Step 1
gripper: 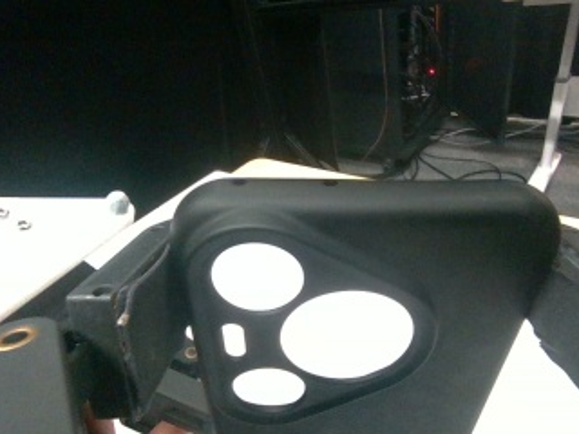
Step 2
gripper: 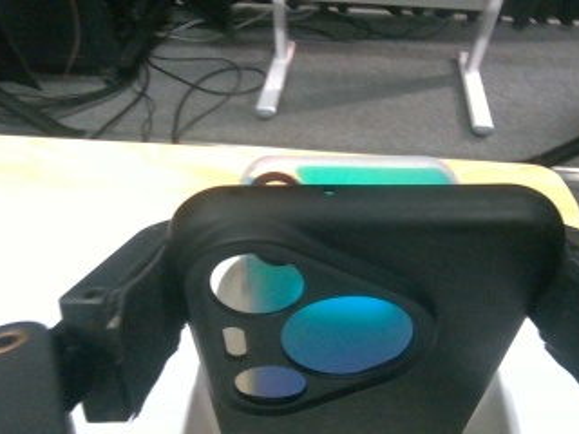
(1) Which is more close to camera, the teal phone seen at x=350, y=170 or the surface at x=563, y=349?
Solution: the surface at x=563, y=349
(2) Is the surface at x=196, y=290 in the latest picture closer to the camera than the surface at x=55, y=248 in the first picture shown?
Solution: yes
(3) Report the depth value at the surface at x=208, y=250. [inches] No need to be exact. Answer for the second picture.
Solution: 3 inches
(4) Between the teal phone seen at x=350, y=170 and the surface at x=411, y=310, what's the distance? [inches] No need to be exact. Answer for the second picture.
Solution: 2 inches
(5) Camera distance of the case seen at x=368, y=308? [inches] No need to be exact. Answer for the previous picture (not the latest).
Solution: 3 inches
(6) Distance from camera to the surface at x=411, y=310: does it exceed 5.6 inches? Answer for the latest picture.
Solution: no
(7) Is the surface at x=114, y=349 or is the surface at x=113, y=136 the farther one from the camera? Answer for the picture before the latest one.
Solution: the surface at x=113, y=136
